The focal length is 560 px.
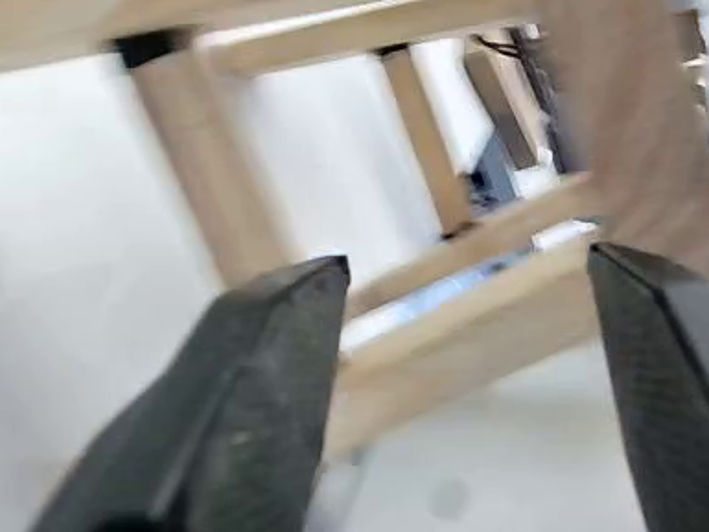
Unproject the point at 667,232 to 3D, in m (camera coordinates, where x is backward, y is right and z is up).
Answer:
(-0.099, 0.059, 0.006)

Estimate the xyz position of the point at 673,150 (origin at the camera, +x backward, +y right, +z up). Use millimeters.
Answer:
(-95, 58, 21)

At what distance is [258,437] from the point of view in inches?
2.69

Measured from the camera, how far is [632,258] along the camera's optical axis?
0.076m

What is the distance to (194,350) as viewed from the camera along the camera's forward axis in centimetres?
7.0

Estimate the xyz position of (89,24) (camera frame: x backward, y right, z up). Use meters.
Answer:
(-0.135, -0.059, 0.055)

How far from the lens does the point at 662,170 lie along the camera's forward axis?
0.316 ft

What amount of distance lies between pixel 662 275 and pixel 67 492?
0.073 meters

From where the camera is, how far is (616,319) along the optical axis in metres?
0.080

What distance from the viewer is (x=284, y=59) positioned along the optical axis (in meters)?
0.292

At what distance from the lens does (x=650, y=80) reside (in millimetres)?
93

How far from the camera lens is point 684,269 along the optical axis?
0.234 ft

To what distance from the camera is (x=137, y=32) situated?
0.438 feet
